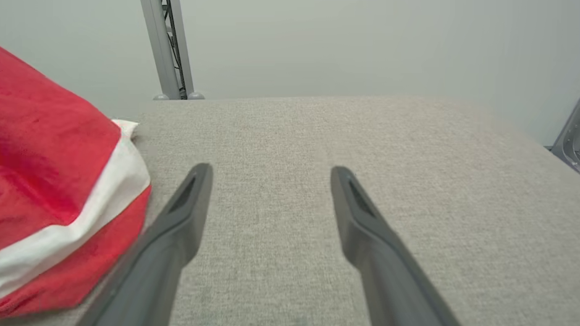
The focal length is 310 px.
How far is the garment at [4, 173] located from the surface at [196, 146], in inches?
5.5 inches
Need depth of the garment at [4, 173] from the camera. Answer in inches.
6.1 inches
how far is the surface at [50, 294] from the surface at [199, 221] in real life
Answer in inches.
4.7 inches
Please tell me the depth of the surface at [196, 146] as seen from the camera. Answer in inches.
10.7 inches
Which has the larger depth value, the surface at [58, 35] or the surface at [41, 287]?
The surface at [58, 35]
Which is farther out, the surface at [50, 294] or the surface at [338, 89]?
The surface at [338, 89]
